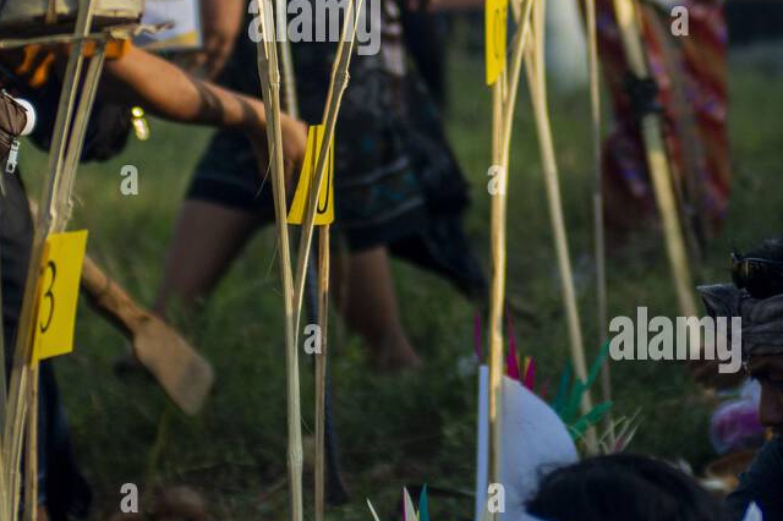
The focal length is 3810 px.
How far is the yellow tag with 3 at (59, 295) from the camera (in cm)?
416.4
